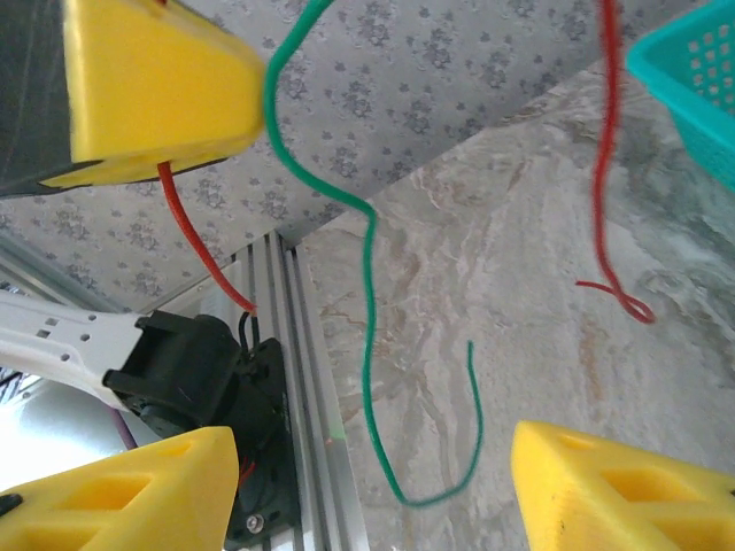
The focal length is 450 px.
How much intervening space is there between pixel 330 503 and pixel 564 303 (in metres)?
0.244

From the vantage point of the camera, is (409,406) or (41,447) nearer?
(409,406)

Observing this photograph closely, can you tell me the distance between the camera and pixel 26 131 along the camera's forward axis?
0.315 ft

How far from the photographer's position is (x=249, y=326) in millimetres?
536

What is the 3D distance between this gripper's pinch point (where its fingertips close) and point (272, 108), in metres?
0.079

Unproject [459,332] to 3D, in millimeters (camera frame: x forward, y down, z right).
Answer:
(389, 49, 79)

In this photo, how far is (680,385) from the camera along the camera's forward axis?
0.930ft

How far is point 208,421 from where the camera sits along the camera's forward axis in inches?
13.04

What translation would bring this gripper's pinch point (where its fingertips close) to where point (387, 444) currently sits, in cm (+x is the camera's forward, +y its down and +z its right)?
(26.1, 9.8, 1.4)

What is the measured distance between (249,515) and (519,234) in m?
0.341

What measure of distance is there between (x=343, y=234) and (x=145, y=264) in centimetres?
30.4

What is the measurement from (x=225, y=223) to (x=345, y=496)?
0.422 meters

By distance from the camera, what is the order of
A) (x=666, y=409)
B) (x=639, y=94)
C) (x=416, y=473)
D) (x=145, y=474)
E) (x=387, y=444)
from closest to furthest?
(x=145, y=474) < (x=666, y=409) < (x=416, y=473) < (x=387, y=444) < (x=639, y=94)

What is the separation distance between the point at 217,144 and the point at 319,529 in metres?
0.329

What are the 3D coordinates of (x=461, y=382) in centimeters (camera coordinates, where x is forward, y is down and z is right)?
(35.8, 8.5, 7.3)

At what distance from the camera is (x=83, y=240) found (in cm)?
59.7

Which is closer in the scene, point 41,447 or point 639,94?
point 639,94

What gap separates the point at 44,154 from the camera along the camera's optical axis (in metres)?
0.097

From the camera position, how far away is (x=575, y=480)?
6.7cm

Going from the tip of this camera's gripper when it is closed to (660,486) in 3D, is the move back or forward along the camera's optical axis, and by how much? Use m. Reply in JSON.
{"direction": "back", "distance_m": 0.024}

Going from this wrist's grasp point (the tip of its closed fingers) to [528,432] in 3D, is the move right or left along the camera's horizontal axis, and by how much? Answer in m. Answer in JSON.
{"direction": "right", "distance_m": 0.030}

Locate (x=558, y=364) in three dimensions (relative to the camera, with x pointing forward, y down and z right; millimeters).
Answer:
(330, 65, 140)

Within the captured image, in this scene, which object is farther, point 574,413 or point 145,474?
point 574,413

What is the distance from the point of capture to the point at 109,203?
22.63 inches

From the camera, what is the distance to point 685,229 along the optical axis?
0.349 metres

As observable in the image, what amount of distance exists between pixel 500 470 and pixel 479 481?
0.053ft

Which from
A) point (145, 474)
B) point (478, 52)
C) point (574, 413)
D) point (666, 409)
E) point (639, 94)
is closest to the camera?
point (145, 474)
